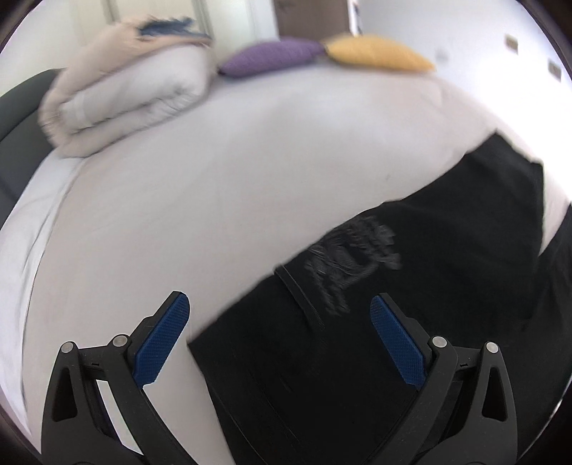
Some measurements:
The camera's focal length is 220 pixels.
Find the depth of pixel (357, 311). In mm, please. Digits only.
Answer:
199
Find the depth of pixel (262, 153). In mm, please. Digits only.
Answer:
360
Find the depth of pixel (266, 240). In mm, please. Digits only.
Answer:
263
